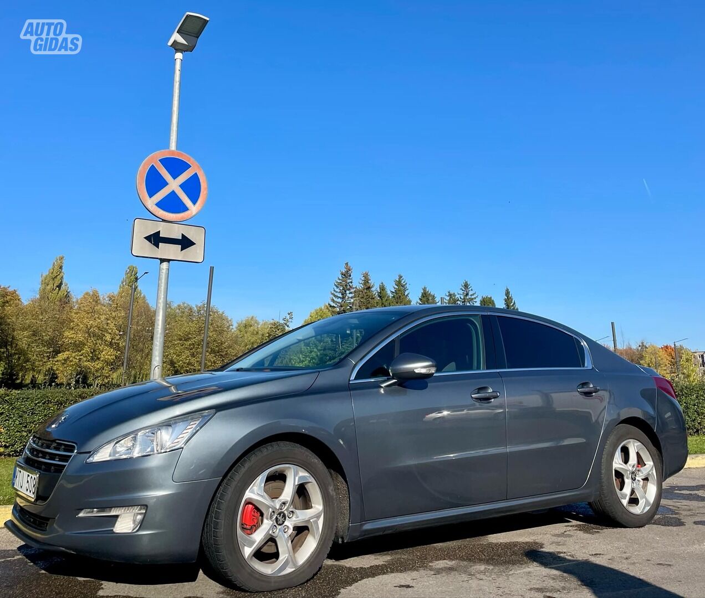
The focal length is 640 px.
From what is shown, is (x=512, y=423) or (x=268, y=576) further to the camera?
(x=512, y=423)

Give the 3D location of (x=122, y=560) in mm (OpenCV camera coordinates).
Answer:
(-1124, 1276, 3133)

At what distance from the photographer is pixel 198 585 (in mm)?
3527

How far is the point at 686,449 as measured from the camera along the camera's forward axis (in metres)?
5.54

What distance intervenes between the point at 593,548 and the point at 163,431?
9.95ft

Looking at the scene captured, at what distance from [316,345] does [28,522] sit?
2029 millimetres

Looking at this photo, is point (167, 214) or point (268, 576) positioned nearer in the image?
point (268, 576)

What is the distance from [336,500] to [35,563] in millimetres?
1969

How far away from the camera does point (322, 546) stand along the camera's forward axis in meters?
3.56

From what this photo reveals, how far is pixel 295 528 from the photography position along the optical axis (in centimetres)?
354

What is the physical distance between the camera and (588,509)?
231 inches

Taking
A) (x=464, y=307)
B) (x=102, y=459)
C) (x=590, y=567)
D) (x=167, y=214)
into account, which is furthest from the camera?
(x=167, y=214)

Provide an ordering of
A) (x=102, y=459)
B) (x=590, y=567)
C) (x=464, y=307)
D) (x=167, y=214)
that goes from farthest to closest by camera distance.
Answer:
(x=167, y=214), (x=464, y=307), (x=590, y=567), (x=102, y=459)

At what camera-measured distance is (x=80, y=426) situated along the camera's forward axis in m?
3.42

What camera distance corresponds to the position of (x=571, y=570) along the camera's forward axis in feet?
12.6

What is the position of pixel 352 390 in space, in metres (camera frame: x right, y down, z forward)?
(0.00, 0.55, 3.86)

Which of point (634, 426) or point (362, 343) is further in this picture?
point (634, 426)

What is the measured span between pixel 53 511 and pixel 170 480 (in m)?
0.62

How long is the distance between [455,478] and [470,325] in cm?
116

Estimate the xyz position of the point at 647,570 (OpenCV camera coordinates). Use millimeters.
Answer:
(1781, 1640, 3871)

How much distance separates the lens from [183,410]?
3330 mm

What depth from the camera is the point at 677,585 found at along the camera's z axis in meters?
3.57

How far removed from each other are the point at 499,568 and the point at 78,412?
2648 millimetres
